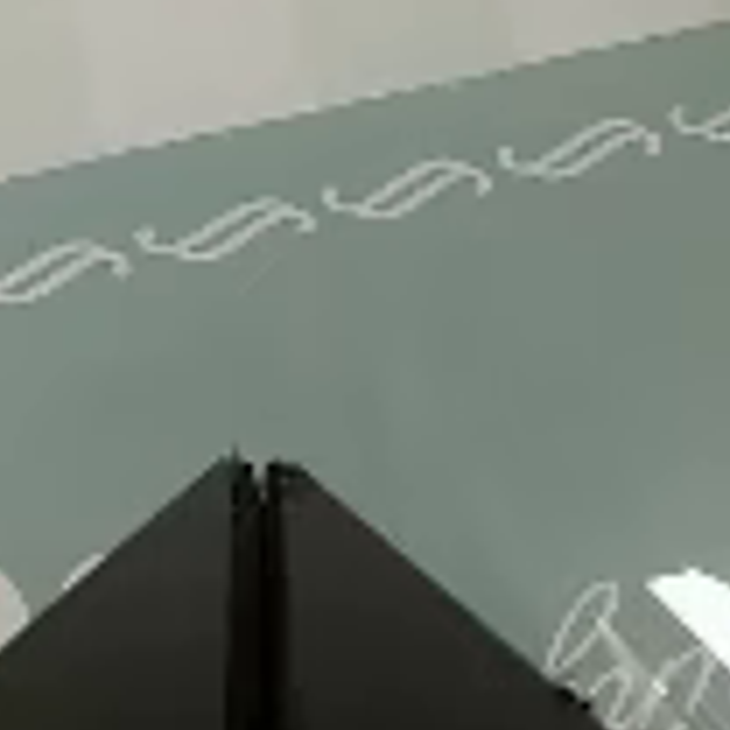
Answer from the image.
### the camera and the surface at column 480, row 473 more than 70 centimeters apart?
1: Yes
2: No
2

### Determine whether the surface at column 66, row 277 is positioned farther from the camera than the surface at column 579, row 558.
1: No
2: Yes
1

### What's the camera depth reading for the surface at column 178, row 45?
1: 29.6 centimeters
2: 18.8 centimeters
1

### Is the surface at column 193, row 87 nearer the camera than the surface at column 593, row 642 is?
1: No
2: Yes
2

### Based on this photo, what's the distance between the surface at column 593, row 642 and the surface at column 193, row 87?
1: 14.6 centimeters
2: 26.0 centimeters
1

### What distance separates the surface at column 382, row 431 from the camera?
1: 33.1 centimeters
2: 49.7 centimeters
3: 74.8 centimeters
1

